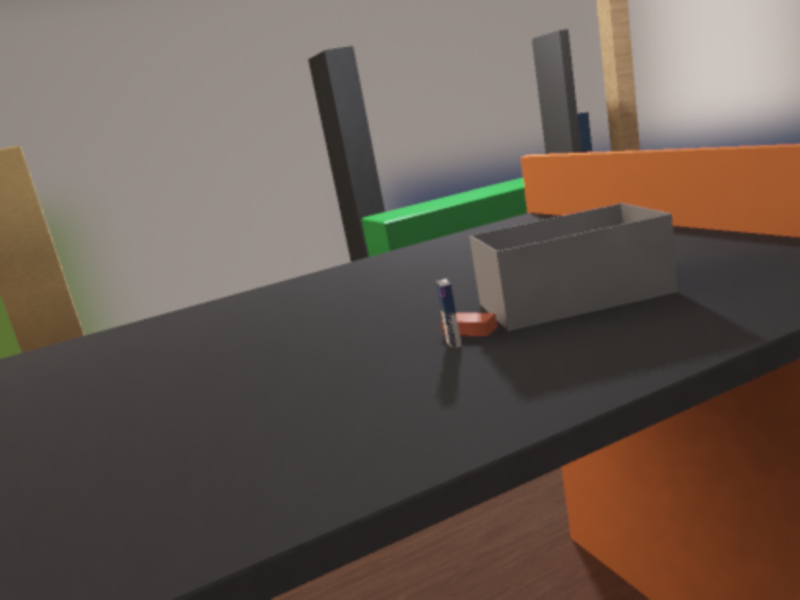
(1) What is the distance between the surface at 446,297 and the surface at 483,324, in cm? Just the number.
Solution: 6.2
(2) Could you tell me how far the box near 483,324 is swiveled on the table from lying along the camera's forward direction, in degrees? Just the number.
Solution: 56
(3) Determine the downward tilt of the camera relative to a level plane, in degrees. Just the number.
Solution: 16
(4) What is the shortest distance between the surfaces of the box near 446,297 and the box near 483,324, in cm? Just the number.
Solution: 1.2
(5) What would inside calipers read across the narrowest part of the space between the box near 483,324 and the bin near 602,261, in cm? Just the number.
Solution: 0.7
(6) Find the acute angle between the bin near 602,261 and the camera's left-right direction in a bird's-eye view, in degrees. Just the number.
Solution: 9
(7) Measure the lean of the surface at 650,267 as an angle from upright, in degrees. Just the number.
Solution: 0
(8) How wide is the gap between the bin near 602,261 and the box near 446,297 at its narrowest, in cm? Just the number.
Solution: 5.9
